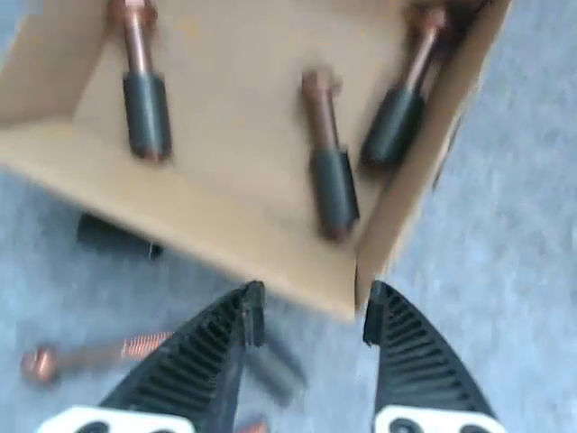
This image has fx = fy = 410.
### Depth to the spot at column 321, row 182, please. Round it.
18 centimetres.

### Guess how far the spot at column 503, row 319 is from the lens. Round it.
20 centimetres.

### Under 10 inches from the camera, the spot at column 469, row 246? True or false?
True.

